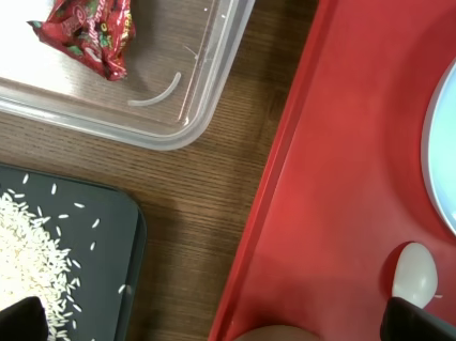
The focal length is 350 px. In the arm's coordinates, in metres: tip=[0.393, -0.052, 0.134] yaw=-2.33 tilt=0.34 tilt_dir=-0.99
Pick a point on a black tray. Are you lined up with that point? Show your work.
Black tray: pixel (110, 270)
Spot straight below the gripper: (198, 215)
Offset right in the image ≈ -0.060 m
Offset up in the image ≈ -0.037 m
Image right, in the arm's axes = (cos(yaw), sin(yaw)) = (cos(-2.33), sin(-2.33)) = (-0.688, -0.725)
Image up, in the arm's axes = (-sin(yaw), cos(yaw)) = (0.725, -0.688)
Move = offset right × image right + offset up × image up = -0.060 × (-0.688, -0.725) + (-0.037) × (0.725, -0.688) = (0.014, 0.069) m
New position = tip + move = (0.393, -0.052) + (0.014, 0.069) = (0.407, 0.017) m
Distance to move = √(0.014² + 0.069²) = 0.070 m
Lined up (within 0.02 m)? 0.070 ≥ 0.02, so no
